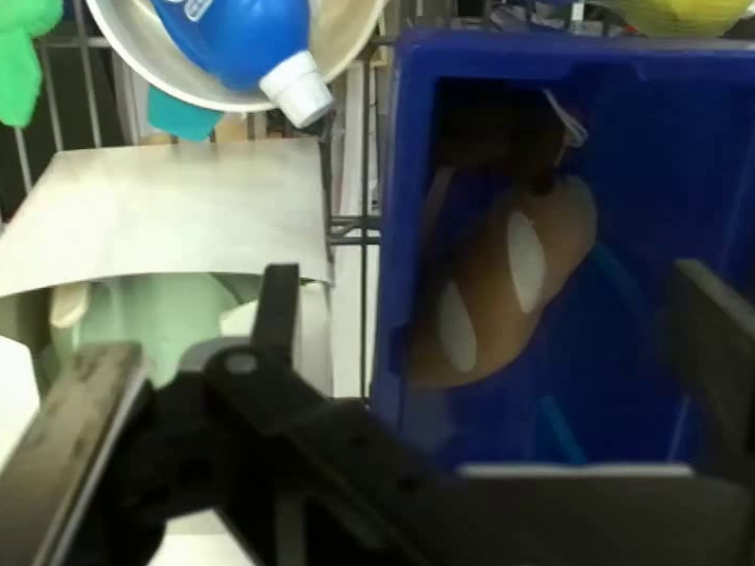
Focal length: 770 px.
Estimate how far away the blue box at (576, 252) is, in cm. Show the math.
True size ≈ 14.4 cm
Edges: (382, 241), (751, 262)
Size in the image = √((751 − 382)² + (262 − 241)²) = 370 px
Depth = focal length × true size / size in the image = 770 × 14.4 / 370 = 30.0 cm
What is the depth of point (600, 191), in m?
0.38
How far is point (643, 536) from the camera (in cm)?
8.7
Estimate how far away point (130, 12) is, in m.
0.34
